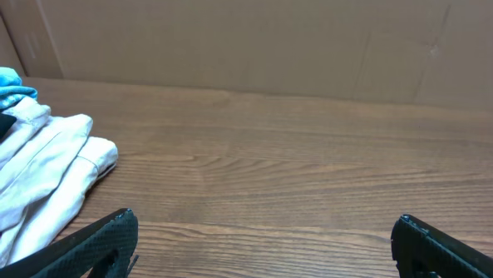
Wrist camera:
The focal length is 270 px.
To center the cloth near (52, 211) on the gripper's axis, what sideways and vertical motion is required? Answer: 0.21m left / 0.12m down
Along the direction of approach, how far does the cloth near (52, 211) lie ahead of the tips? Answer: 0.13m
